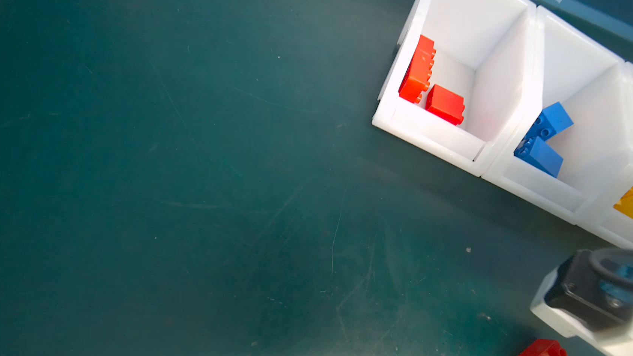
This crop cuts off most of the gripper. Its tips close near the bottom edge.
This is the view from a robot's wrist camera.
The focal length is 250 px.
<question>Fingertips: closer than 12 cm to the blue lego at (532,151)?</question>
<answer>no</answer>
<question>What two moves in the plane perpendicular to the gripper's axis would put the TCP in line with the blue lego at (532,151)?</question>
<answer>right: 19.1 cm, up: 2.2 cm</answer>
